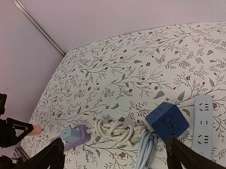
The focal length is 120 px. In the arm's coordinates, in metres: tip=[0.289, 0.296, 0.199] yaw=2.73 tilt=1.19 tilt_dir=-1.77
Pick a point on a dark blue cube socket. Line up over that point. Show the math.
Dark blue cube socket: pixel (167, 121)
Where the gripper would land: (155, 156)
Offset right in the picture ≈ 0.044 m
Offset up in the picture ≈ 0.051 m
Picture right, in the arm's axes = (cos(yaw), sin(yaw)) = (cos(2.73), sin(2.73)) = (-0.916, 0.400)
Picture up, in the arm's axes = (-sin(yaw), cos(yaw)) = (-0.400, -0.916)
Move = offset right * picture right + offset up * picture up = 0.044 * (-0.916, 0.400) + 0.051 * (-0.400, -0.916) = (-0.061, -0.029) m
Goal = tip + move = (0.289, 0.296) + (-0.061, -0.029) = (0.228, 0.267) m
Length of the move = sqrt((-0.061)^2 + (-0.029)^2) = 0.068 m
Lined up before moving (within 0.02 m)? 0.068 >= 0.02, so no
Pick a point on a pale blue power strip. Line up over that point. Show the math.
Pale blue power strip: pixel (204, 121)
Where the gripper would land: (155, 156)
Offset right in the picture ≈ 0.119 m
Offset up in the picture ≈ 0.041 m
Picture right, in the arm's axes = (cos(yaw), sin(yaw)) = (cos(2.73), sin(2.73)) = (-0.916, 0.400)
Picture up, in the arm's axes = (-sin(yaw), cos(yaw)) = (-0.400, -0.916)
Move = offset right * picture right + offset up * picture up = 0.119 * (-0.916, 0.400) + 0.041 * (-0.400, -0.916) = (-0.125, 0.010) m
Goal = tip + move = (0.289, 0.296) + (-0.125, 0.010) = (0.164, 0.306) m
Length of the move = sqrt((-0.125)^2 + 0.010^2) = 0.125 m
Lined up before moving (within 0.02 m)? 0.125 >= 0.02, so no
